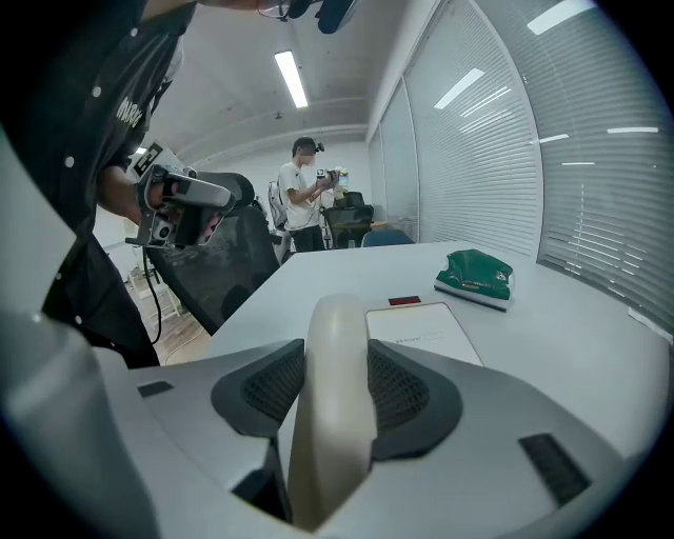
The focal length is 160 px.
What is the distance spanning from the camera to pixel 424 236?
1321mm

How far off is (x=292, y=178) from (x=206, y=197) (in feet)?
4.343

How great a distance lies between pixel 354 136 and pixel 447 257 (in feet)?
12.724

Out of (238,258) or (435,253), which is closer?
(238,258)

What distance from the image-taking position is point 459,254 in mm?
307

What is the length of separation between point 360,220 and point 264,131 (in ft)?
10.946

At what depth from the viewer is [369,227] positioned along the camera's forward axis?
1.729m

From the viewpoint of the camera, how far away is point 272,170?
3.231 meters

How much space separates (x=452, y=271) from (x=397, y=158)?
1.911m

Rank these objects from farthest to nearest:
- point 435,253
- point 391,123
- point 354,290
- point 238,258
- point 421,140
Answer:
point 391,123 → point 421,140 → point 435,253 → point 238,258 → point 354,290

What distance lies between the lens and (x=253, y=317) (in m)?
0.311

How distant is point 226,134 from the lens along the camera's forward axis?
2.644 meters

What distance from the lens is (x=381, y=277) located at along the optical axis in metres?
0.440

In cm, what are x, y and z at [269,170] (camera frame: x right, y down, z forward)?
(-161.3, -226.6, 323.5)

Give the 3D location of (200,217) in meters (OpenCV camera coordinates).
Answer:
(-0.191, -0.068, 0.176)

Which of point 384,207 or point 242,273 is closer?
point 242,273

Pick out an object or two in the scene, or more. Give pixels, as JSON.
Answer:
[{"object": "handset", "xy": [337, 315]}]

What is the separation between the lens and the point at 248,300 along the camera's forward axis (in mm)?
385
